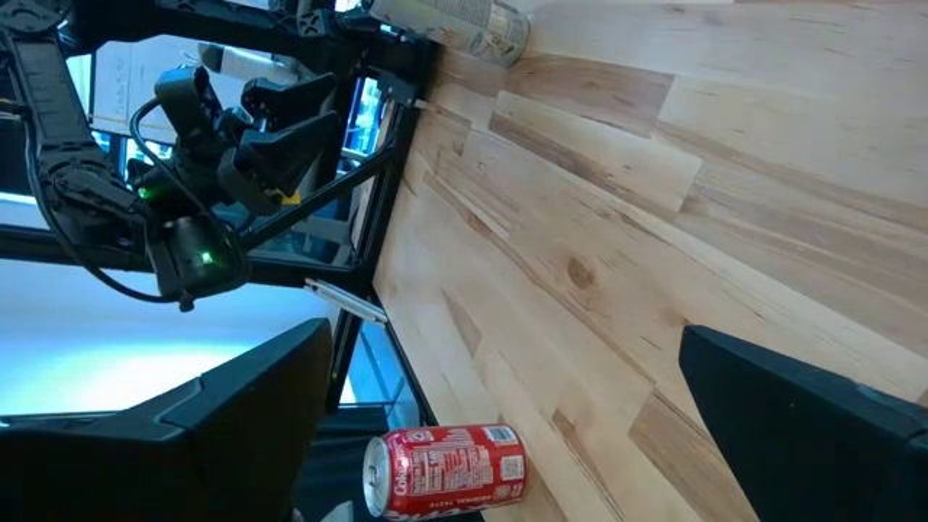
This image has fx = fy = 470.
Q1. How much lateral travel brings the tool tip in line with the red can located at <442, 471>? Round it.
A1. 3 centimeters to the left.

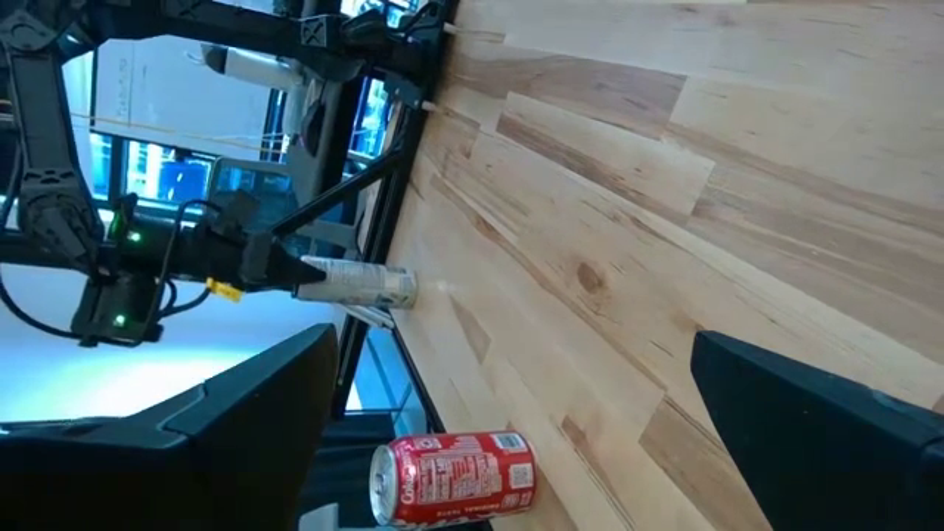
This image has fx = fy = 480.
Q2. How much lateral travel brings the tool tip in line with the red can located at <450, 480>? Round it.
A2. 3 centimeters to the left.

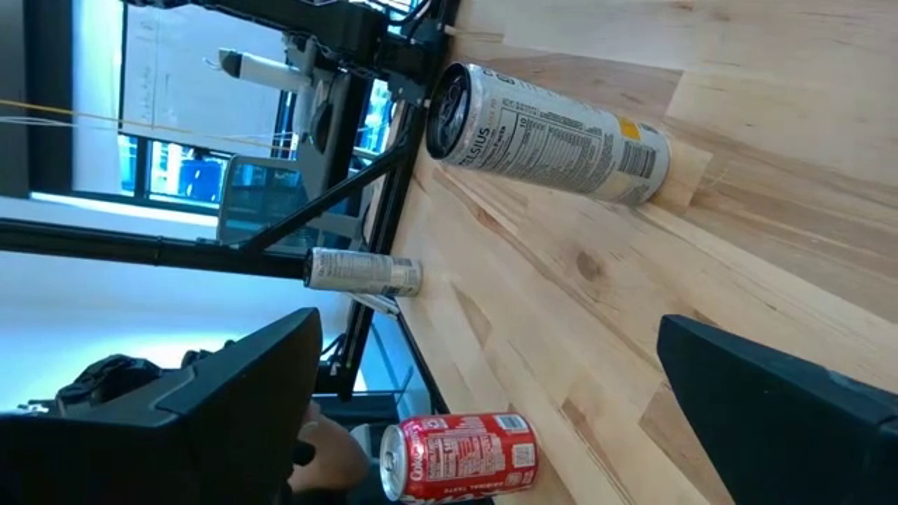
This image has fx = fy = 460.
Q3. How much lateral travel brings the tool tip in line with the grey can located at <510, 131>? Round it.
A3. 2 centimeters to the right.

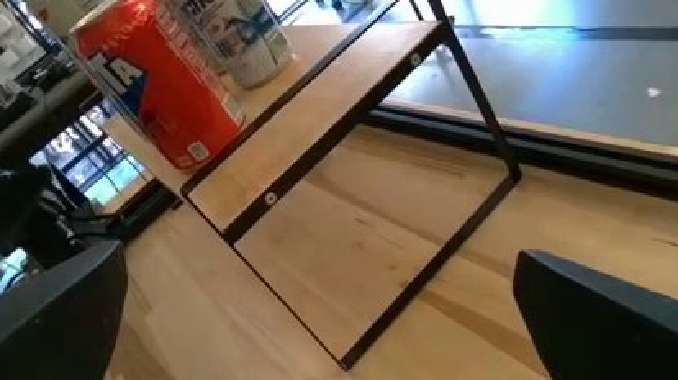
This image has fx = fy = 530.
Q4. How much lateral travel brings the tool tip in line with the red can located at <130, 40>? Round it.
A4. 10 centimeters to the left.

